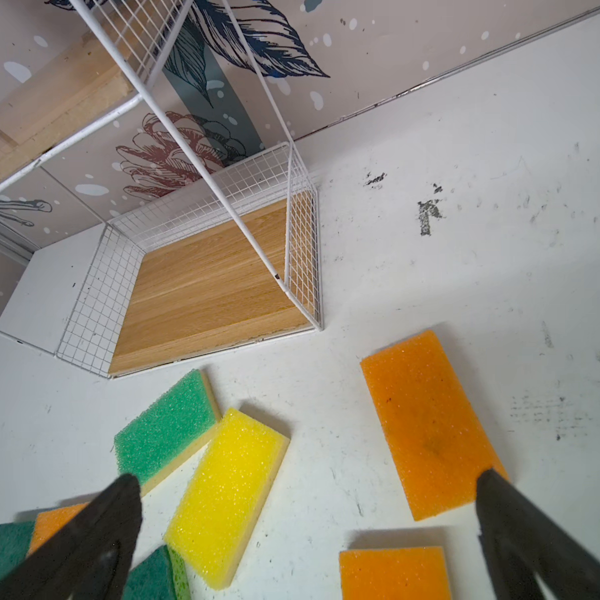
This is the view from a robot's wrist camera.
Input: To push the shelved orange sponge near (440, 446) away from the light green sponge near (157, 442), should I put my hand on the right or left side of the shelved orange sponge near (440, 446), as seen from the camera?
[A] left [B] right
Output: A
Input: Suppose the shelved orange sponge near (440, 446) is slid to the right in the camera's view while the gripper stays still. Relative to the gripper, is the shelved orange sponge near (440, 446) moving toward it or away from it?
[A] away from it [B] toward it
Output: A
